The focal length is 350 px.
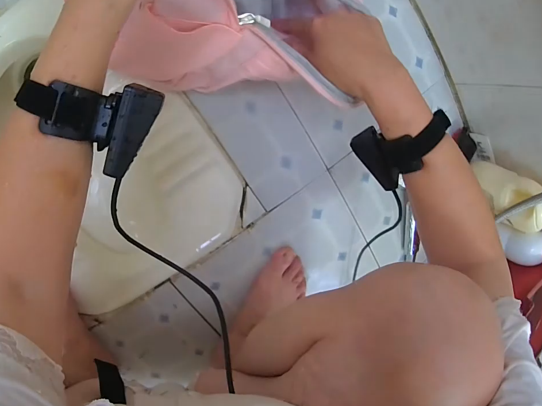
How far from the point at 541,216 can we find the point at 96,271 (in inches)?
28.84

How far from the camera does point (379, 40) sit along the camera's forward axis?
13.40 inches

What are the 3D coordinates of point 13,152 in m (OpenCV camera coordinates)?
(-0.166, -0.029, 0.183)

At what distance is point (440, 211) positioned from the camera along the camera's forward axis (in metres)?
0.31

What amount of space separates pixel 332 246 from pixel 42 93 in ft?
1.65

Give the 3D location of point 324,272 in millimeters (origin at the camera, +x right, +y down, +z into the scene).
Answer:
(95, 122, 606)

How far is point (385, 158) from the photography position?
36.8cm

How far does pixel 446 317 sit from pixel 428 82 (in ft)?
1.65

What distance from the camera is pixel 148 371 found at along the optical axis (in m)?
0.58

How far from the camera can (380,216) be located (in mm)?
602

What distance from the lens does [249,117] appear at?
1.603ft

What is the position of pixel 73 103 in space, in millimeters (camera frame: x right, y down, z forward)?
(-126, -62, 194)

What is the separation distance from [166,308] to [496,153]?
65.9cm

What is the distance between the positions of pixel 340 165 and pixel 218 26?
1.003 ft

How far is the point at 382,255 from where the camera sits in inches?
24.89

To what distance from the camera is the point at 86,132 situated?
0.21 m

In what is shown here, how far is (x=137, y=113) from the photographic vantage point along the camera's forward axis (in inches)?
9.05
